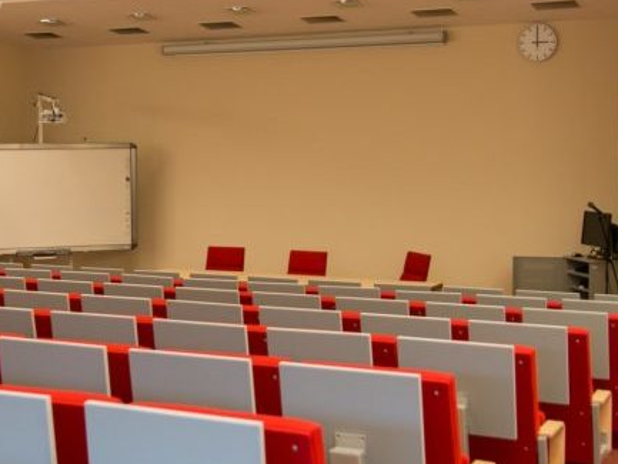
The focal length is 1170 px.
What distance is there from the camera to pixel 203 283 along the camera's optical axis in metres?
8.89

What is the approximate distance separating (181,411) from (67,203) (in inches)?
480

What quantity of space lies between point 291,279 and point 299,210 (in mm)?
3592

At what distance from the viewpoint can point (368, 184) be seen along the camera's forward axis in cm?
1453

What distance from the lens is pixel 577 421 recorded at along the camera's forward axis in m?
5.43

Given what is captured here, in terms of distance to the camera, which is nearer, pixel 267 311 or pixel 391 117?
pixel 267 311

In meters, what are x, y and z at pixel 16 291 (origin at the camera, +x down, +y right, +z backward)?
(0.36, -1.78, -6.97)

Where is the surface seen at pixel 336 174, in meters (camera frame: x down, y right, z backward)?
(-0.71, 0.33, -14.69)

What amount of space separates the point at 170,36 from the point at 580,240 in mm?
5687

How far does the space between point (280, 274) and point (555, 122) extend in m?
3.74

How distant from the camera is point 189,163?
15.5 meters

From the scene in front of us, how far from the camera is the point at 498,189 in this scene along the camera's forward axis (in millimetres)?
13914

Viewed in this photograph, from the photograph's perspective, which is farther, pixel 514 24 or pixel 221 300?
pixel 514 24

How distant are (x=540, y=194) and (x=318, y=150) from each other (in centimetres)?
278

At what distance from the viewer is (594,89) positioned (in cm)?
1341

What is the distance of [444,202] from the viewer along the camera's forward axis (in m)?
14.2

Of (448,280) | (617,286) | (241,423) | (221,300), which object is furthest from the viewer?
(448,280)

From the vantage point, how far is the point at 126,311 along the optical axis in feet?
22.1

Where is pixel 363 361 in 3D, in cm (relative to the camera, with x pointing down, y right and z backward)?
(52, 22, -473)

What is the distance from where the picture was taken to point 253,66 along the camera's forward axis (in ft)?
49.3

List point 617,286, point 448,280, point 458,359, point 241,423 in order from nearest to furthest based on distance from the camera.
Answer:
point 241,423 → point 458,359 → point 617,286 → point 448,280

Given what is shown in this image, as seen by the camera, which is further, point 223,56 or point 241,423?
point 223,56

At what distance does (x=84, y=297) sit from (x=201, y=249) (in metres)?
8.66
